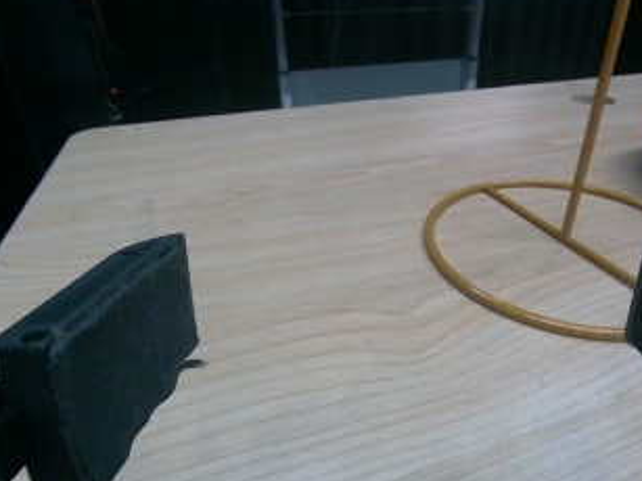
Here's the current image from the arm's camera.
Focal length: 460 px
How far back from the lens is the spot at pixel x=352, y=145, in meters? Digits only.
0.400
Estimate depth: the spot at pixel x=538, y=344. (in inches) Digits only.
7.3
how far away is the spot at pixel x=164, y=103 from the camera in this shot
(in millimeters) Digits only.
1792
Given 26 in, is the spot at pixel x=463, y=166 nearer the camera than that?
yes
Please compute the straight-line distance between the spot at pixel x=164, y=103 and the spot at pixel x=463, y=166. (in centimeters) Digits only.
167.0
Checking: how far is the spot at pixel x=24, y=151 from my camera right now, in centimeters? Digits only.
119.9
